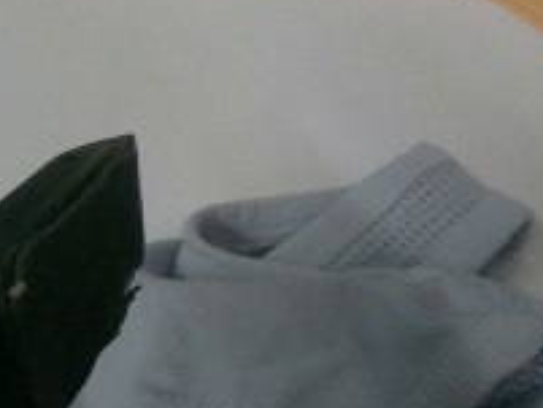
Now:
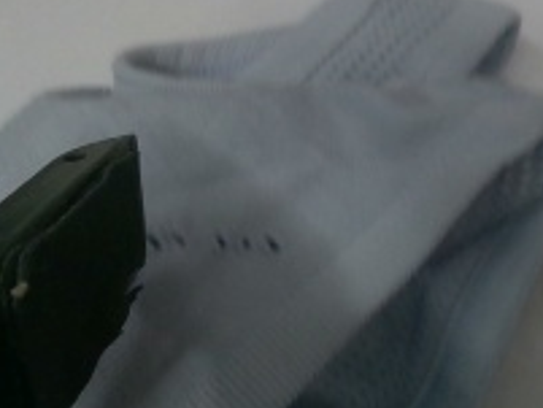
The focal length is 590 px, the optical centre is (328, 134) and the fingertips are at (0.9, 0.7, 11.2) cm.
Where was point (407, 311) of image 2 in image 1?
out of view
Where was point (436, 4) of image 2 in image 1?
[465, 192]
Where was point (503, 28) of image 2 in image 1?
[518, 225]
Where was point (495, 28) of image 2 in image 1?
[511, 224]
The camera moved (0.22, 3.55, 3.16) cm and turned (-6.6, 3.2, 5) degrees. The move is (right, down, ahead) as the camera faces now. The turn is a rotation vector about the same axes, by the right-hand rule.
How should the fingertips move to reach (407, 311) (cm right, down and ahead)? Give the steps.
In image 1: out of view, so can't triangulate
Depth by eye ≈ 12.9 cm
Right of the camera = (x − centre x) × depth / focal length = (407 − 328) × 12.9 / 590 = 1.7 cm
Down from the camera = (y − centre y) × depth / focal length = (311 − 134) × 12.9 / 590 = 3.9 cm
Offset = (right, down, depth) − fingertips = (1.7, 3.9, 12.9) − (0.9, 0.7, 11.2) = (0.8, 3.2, 1.7) cm
Between the fingers? no
